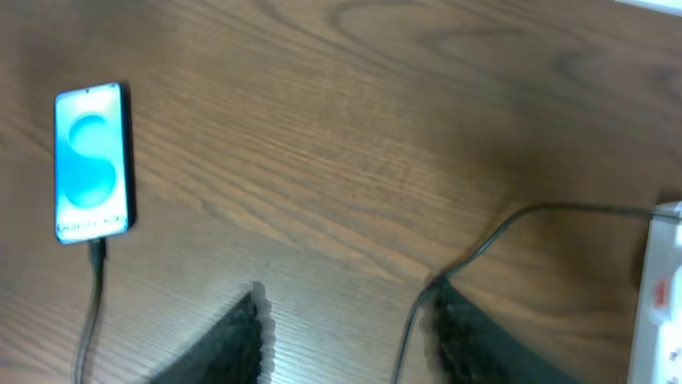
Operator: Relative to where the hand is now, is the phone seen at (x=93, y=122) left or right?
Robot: left
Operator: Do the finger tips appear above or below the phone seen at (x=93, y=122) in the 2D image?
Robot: below
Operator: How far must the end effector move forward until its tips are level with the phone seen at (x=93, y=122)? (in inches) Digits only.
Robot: 10.8
